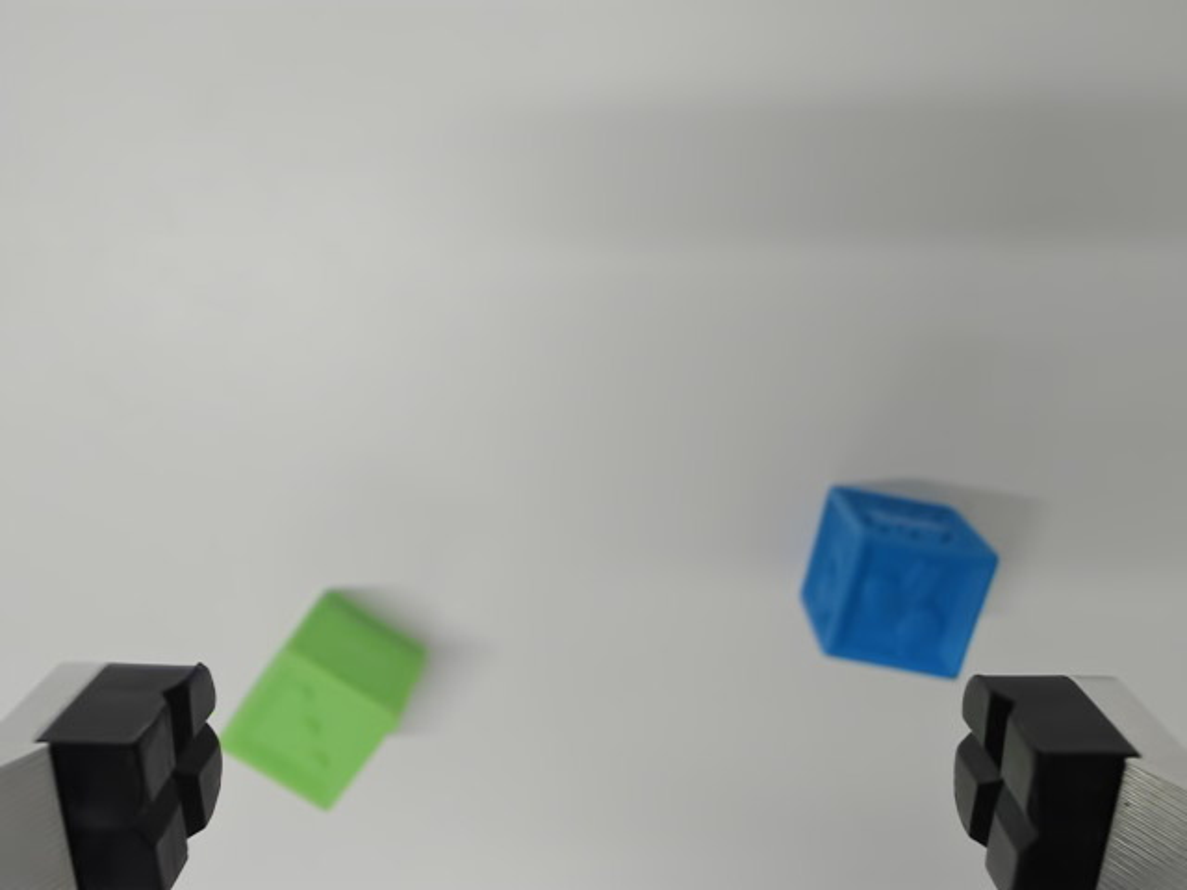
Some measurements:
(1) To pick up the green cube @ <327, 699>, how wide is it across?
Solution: 5cm.
